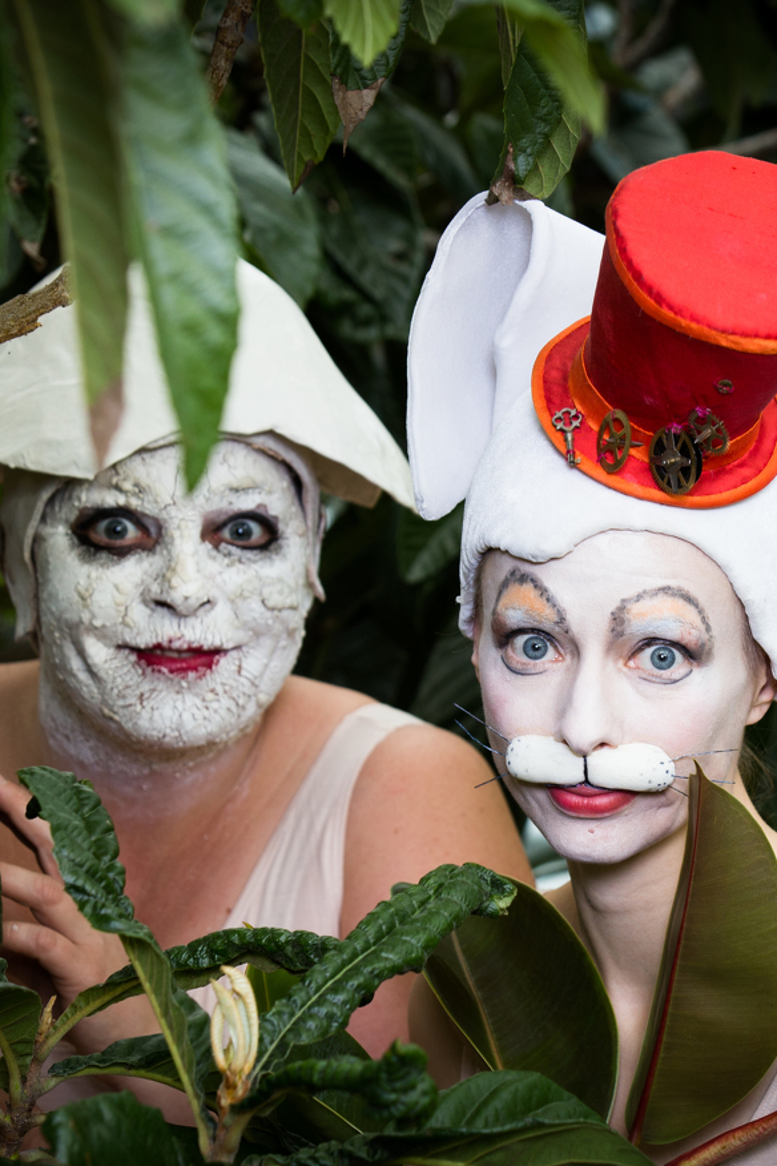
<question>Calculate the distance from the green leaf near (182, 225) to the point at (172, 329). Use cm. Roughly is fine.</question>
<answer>approx. 5 cm</answer>
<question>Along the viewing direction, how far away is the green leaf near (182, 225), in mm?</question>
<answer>approx. 800 mm</answer>
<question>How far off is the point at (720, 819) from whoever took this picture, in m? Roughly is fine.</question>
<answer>approx. 1.18 m</answer>
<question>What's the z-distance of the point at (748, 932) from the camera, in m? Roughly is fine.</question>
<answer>approx. 1.19 m</answer>
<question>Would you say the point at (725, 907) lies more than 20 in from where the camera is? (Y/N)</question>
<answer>Y</answer>
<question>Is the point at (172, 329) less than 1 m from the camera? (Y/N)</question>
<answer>Y</answer>
